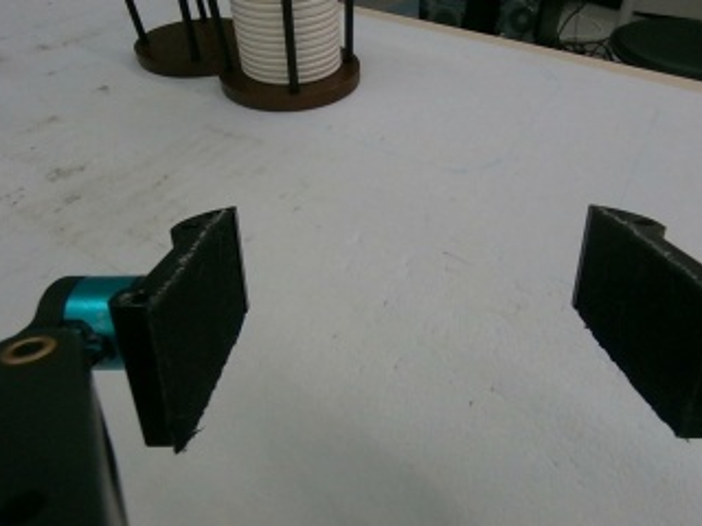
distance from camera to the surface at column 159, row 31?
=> about 429 mm
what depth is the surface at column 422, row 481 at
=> about 155 mm
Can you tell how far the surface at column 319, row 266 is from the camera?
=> about 228 mm
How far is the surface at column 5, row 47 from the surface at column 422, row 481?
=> about 511 mm
